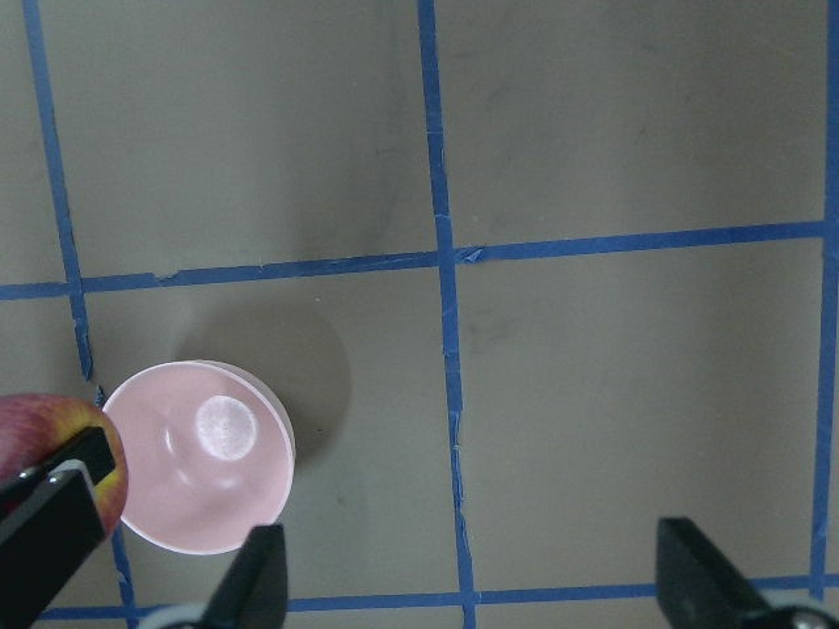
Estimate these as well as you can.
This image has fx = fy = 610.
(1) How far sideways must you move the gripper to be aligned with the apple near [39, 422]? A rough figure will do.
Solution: 17 centimetres to the left.
